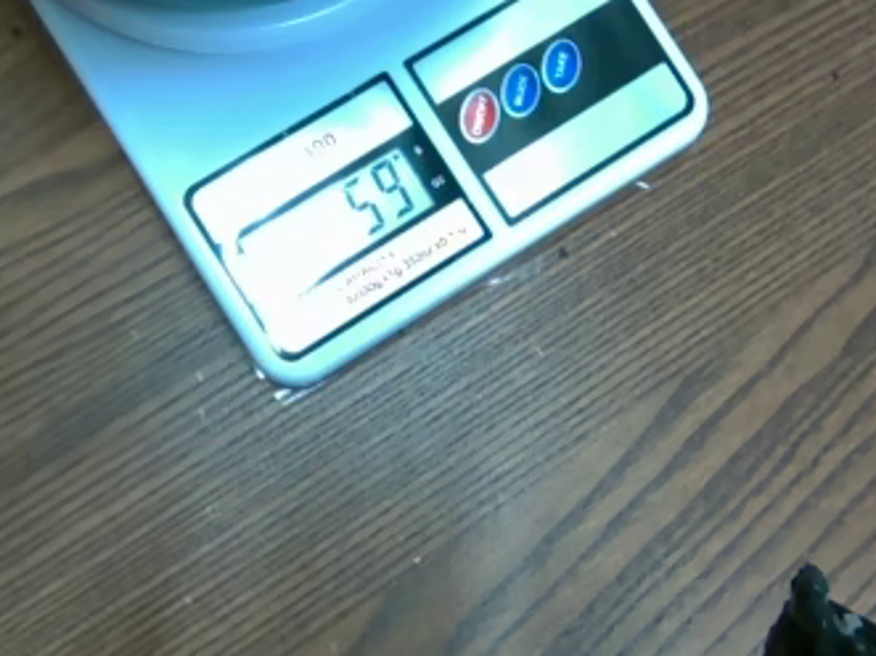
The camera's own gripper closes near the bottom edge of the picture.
What's the distance to the scale at column 374, row 128 from the camera position in centimeters?
23.8

For alignment with the scale at column 374, row 128, what lateral step should the arm take in centimeters?
right 0.2

In the robot's wrist image, does the tool tip move up or down to aim at the scale at column 374, row 128?
up

